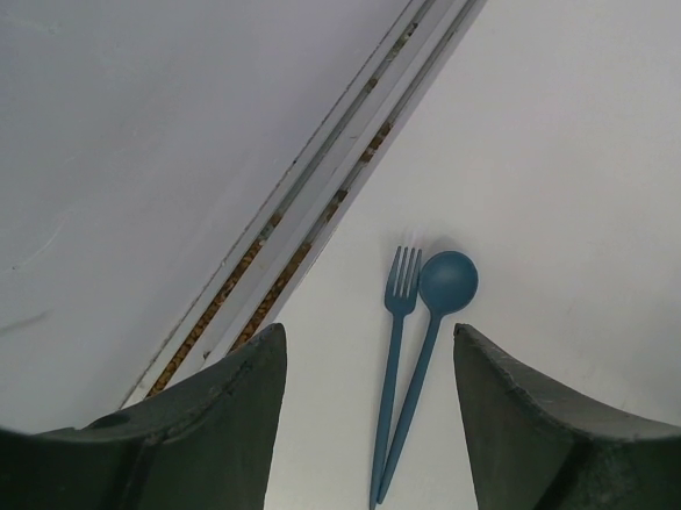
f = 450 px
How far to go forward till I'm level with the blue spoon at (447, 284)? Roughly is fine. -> 0.12 meters
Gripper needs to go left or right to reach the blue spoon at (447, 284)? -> right
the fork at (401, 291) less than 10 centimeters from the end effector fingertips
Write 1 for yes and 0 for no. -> 0
